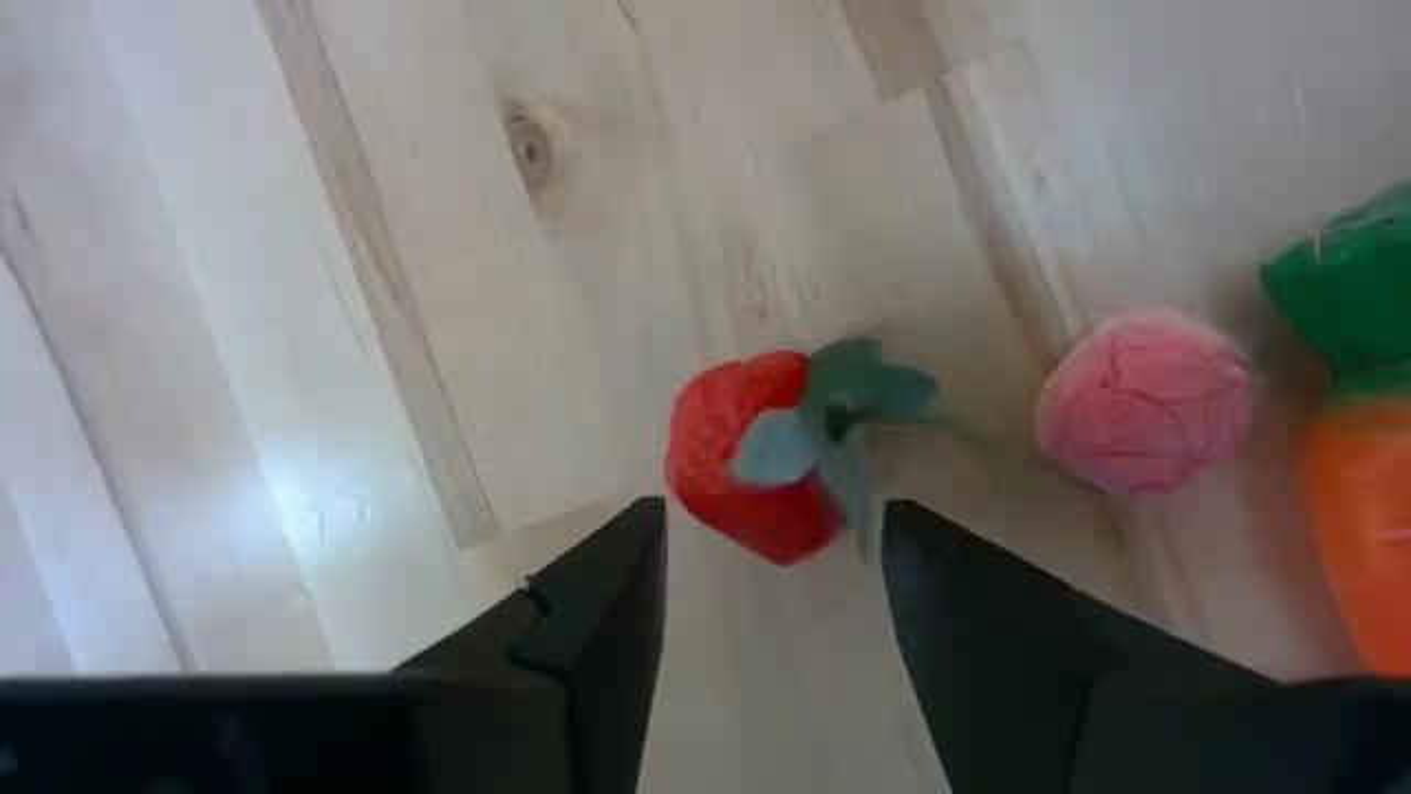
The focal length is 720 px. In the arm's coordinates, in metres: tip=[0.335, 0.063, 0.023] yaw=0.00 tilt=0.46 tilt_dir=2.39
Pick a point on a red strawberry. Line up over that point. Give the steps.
Red strawberry: at (772, 451)
Where the gripper would land: (784, 522)
Error right in the image: about -0.001 m
Error up in the image: about 0.012 m
Image right, in the arm's axes = (cos(yaw), sin(yaw)) = (cos(0.00), sin(0.00)) = (1.000, 0.000)
Image up, in the arm's axes = (-sin(yaw), cos(yaw)) = (0.000, 1.000)
Move = error right * image right + error up * image up = -0.001 * (1.000, 0.000) + 0.012 * (0.000, 1.000) = (-0.001, 0.012) m
Goal = tip + move = (0.335, 0.063) + (-0.001, 0.012) = (0.334, 0.075) m
Length of the move = sqrt((-0.001)^2 + 0.012^2) = 0.012 m
Already lined up (within 0.02 m)? 0.012 < 0.02, so yes
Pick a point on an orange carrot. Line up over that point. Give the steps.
Orange carrot: at (1365, 530)
Where the gripper would land: (784, 522)
Error right in the image: about 0.074 m
Error up in the image: about 0.004 m
Image right, in the arm's axes = (cos(yaw), sin(yaw)) = (cos(0.00), sin(0.00)) = (1.000, 0.000)
Image up, in the arm's axes = (-sin(yaw), cos(yaw)) = (0.000, 1.000)
Move = error right * image right + error up * image up = 0.074 * (1.000, 0.000) + 0.004 * (0.000, 1.000) = (0.074, 0.004) m
Goal = tip + move = (0.335, 0.063) + (0.074, 0.004) = (0.409, 0.067) m
Length of the move = sqrt(0.074^2 + 0.004^2) = 0.074 m
Already lined up (within 0.02 m)? 0.074 >= 0.02, so no
